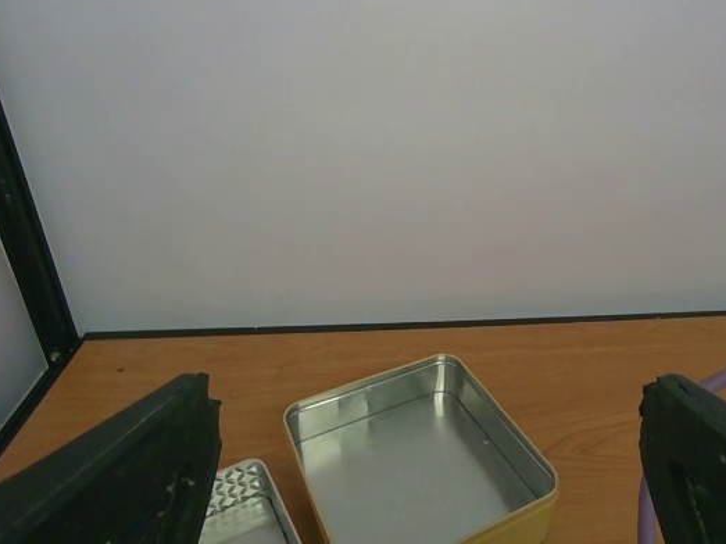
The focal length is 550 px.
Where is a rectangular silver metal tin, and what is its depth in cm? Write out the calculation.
Position in the image: (421, 455)
Edges: (292, 448), (536, 448)
Apparent size = 536 - 292 = 244 px
Physical size ≈ 22.4 cm
Depth = focal length · physical size / apparent size = 550 · 22.4 / 244 = 50.5 cm
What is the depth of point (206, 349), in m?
0.642
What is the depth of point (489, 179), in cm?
64.1
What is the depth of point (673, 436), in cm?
8.3
